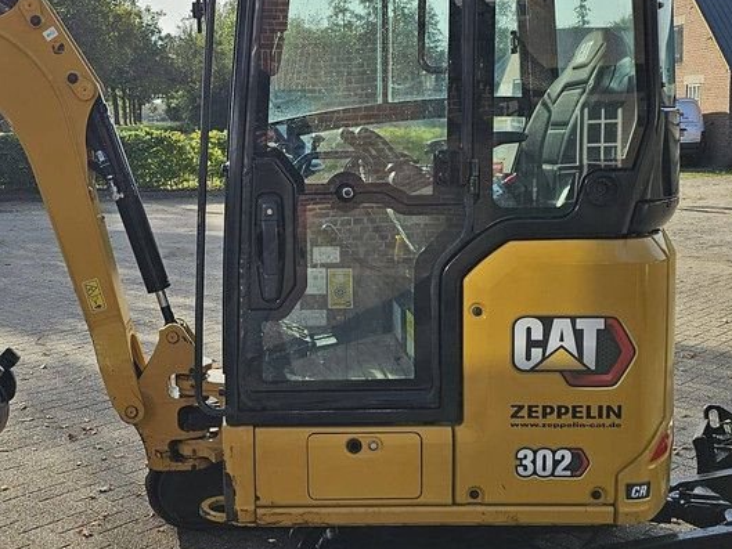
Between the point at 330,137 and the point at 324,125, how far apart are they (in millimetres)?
45

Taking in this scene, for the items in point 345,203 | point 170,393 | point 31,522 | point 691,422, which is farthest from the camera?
point 691,422

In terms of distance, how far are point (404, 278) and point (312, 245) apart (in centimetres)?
31

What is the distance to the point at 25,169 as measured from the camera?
19.5 meters

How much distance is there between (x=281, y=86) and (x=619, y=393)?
144 centimetres

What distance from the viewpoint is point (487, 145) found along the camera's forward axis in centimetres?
303

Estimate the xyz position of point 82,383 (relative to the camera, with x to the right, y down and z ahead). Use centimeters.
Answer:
(-198, 77, 651)

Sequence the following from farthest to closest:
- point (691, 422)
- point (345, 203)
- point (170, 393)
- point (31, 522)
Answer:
point (691, 422), point (31, 522), point (170, 393), point (345, 203)

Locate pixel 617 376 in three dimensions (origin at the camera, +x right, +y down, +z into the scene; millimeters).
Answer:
(773, 315, 3119)

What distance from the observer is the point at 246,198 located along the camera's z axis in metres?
3.02

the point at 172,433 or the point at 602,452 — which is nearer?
the point at 602,452

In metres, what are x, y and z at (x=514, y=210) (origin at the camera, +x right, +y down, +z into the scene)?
(0.46, -0.20, 3.06)

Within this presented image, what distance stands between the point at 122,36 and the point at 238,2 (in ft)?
131

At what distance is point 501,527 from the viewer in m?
3.49

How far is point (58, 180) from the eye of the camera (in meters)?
3.57

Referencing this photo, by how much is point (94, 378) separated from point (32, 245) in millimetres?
6818

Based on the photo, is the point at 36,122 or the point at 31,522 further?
the point at 31,522

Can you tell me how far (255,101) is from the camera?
119 inches

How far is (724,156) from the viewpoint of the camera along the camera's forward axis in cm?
2921

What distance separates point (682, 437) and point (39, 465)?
361 cm

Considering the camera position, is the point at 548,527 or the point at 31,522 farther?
the point at 31,522

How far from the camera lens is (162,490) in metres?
4.20

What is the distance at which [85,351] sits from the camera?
288 inches
